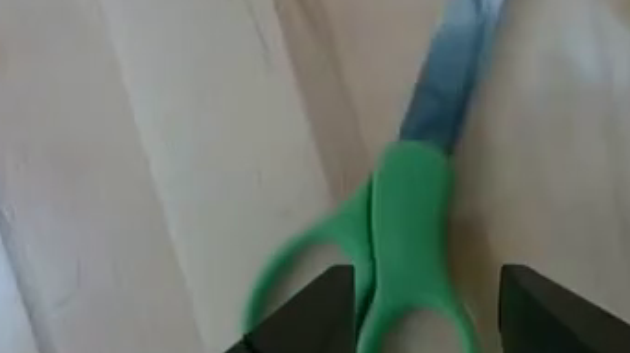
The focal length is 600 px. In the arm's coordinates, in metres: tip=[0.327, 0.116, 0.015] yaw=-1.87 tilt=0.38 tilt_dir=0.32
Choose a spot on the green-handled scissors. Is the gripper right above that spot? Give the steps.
Green-handled scissors: at (408, 243)
Going straight down, the gripper lands at: (445, 265)
Gap right in the image ≈ -0.008 m
Gap up in the image ≈ 0.005 m
Image right, in the arm's axes = (cos(yaw), sin(yaw)) = (cos(-1.87), sin(-1.87)) = (-0.295, -0.956)
Image up, in the arm's axes = (-sin(yaw), cos(yaw)) = (0.956, -0.295)
Move = gap right * image right + gap up * image up = -0.008 * (-0.295, -0.956) + 0.005 * (0.956, -0.295) = (0.007, 0.006) m
New position = tip + move = (0.327, 0.116) + (0.007, 0.006) = (0.334, 0.122) m
Length of the move = sqrt(0.007^2 + 0.006^2) = 0.009 m
Lined up (within 0.02 m)? 0.009 < 0.02, so yes
